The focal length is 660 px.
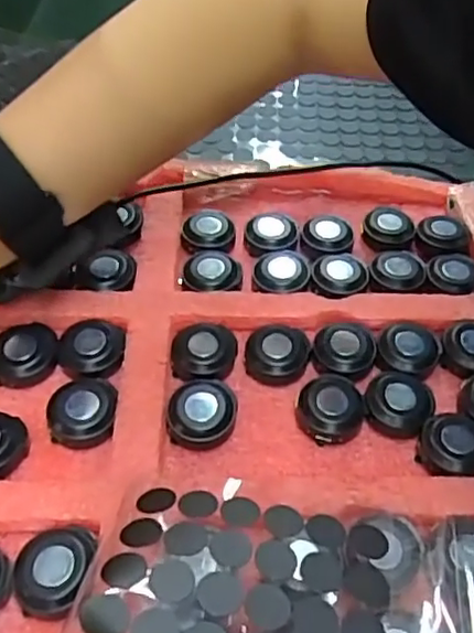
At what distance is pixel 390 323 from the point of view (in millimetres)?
326

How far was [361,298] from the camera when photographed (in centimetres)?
33.2

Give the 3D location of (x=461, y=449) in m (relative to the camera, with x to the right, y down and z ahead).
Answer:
(0.094, 0.055, 0.279)

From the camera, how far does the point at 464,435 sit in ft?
0.929

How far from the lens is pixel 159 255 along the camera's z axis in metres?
0.348

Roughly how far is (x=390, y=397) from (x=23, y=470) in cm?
15.8

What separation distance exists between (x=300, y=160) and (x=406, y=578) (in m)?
0.283

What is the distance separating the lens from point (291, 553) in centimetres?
22.2

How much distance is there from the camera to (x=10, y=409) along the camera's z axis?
0.303m

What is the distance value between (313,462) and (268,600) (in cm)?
8.6

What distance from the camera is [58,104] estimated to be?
256 mm

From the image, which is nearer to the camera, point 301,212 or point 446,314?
point 446,314

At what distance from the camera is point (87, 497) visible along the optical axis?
0.266 meters

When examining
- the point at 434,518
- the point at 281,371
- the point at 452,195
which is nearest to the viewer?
the point at 434,518

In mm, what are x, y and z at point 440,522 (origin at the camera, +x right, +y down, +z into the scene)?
(79, 79, 262)

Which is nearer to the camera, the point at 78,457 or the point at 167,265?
the point at 78,457

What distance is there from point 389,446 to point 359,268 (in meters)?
0.096

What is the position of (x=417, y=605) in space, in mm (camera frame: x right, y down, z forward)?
(64, 102, 242)

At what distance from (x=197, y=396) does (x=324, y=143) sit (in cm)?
23.7

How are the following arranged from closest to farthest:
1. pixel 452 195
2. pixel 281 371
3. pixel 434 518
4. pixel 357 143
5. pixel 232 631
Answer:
pixel 232 631
pixel 434 518
pixel 281 371
pixel 452 195
pixel 357 143

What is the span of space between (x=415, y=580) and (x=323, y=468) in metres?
0.057

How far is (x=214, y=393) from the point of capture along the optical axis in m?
0.294

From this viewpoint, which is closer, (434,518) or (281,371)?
(434,518)
